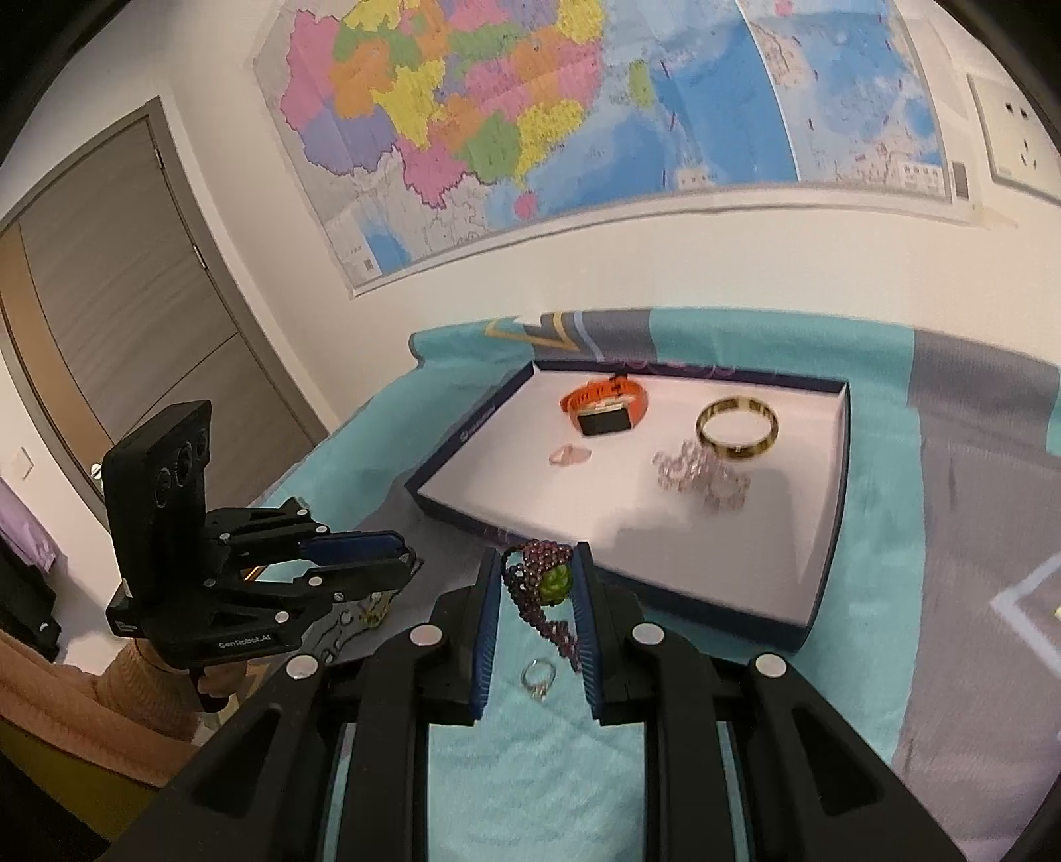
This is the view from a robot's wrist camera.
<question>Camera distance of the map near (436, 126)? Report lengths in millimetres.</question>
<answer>About 346 millimetres</answer>
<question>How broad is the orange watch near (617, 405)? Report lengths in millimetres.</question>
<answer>About 65 millimetres</answer>
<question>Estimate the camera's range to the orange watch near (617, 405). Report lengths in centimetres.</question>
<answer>About 30.3 centimetres</answer>
